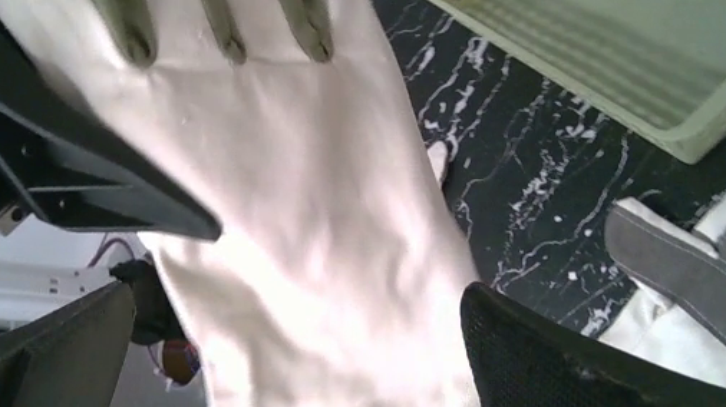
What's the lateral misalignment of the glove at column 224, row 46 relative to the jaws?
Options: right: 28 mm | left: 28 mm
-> left: 28 mm
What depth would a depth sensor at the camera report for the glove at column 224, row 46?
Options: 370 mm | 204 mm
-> 204 mm
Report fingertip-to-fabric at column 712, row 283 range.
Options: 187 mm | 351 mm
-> 351 mm
